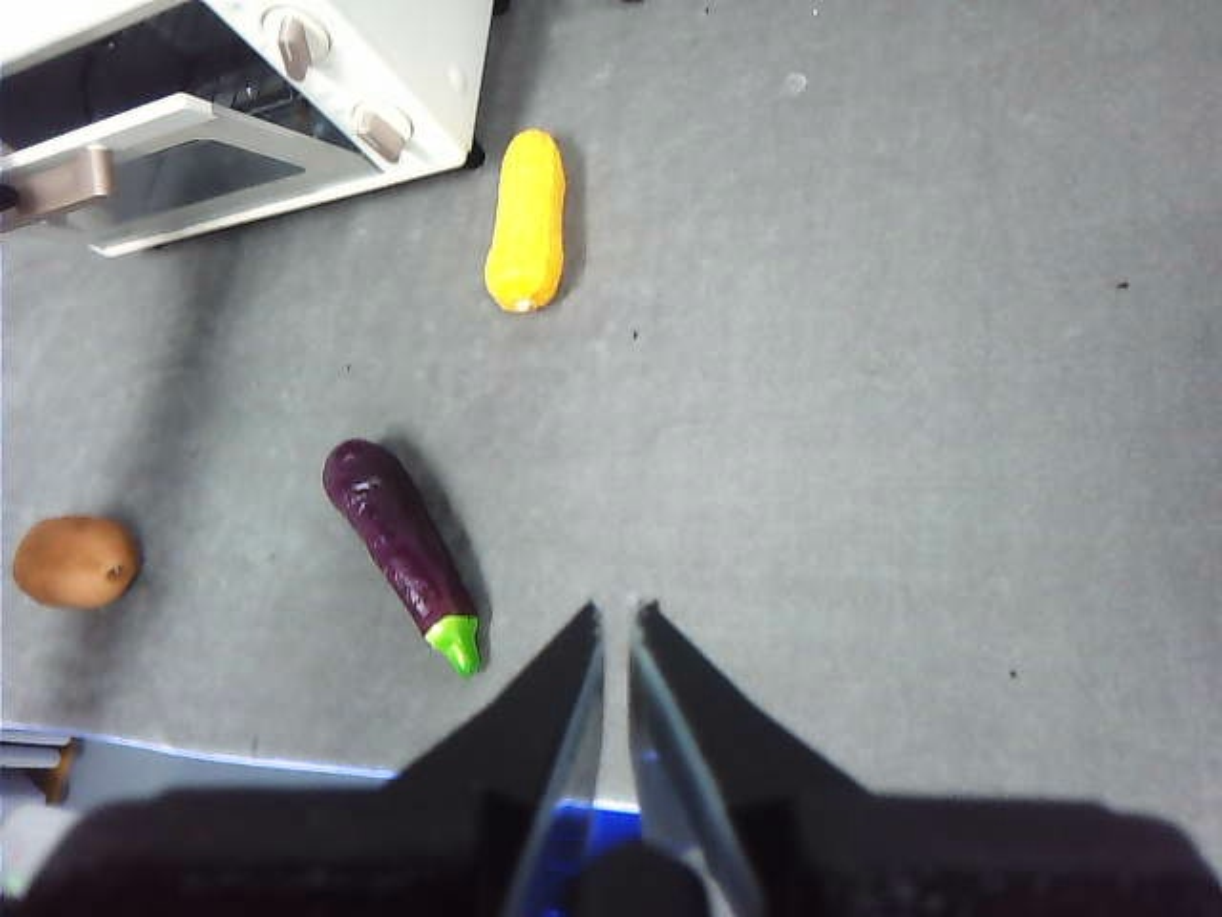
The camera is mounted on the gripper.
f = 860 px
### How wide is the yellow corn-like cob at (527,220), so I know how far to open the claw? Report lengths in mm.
Looks like 42 millimetres.

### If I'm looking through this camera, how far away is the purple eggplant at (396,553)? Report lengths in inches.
Roughly 19.0 inches from the viewpoint.

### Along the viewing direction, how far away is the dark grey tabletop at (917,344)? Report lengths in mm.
That's 436 millimetres.

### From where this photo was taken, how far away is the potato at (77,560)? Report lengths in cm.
Maybe 56.1 centimetres.

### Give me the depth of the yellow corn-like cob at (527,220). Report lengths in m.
Approximately 0.523 metres.

